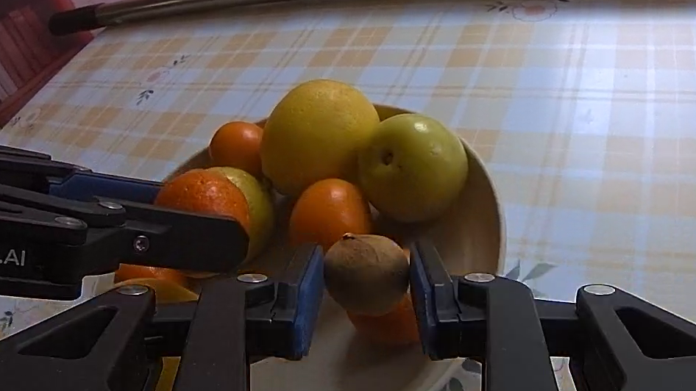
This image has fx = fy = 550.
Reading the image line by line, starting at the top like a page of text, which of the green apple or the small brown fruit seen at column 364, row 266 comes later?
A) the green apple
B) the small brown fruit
B) the small brown fruit
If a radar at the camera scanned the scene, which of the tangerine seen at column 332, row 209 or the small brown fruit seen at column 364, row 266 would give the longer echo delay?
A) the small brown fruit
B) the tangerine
B) the tangerine
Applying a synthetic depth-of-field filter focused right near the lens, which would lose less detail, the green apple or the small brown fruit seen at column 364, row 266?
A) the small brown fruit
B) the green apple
A) the small brown fruit
